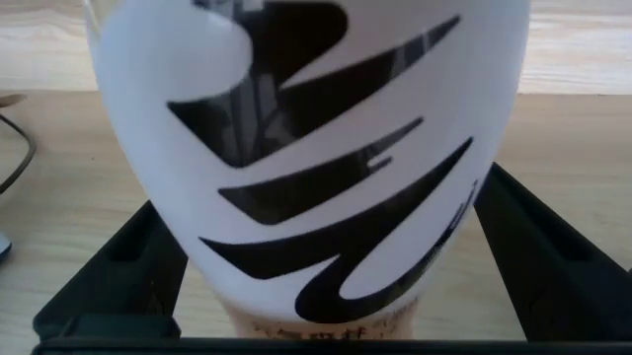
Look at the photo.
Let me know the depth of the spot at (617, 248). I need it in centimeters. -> 20.4 centimeters
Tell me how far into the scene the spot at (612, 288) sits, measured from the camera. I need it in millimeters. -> 68 millimeters
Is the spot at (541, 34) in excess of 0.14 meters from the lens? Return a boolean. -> true
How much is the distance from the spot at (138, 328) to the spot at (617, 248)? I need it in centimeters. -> 26.9 centimeters
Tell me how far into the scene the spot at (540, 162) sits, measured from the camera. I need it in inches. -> 10.7 inches
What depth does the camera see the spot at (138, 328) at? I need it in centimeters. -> 6.1 centimeters
